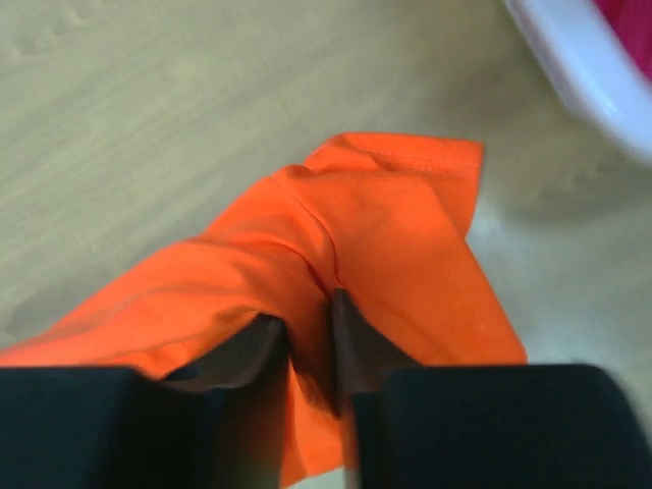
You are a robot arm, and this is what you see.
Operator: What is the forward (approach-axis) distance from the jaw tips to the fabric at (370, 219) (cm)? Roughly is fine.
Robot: 4
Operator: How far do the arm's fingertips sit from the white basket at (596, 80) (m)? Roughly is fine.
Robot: 0.11
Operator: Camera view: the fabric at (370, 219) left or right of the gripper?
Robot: right
